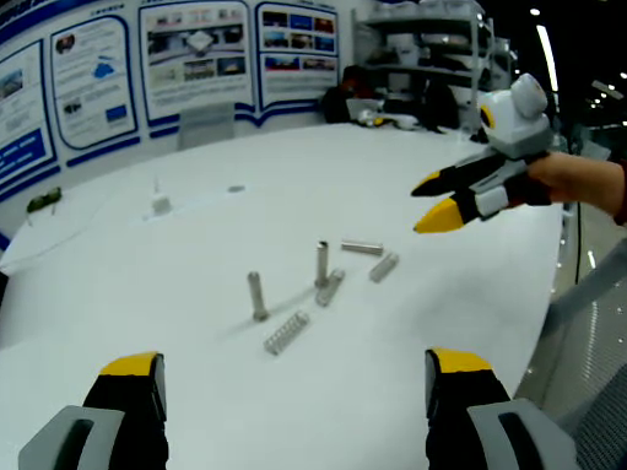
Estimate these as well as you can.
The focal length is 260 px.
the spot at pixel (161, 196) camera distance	0.441 meters
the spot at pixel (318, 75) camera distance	2.351 meters
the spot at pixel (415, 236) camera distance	0.396 meters
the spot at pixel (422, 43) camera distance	2.812 meters
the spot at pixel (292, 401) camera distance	0.184 meters
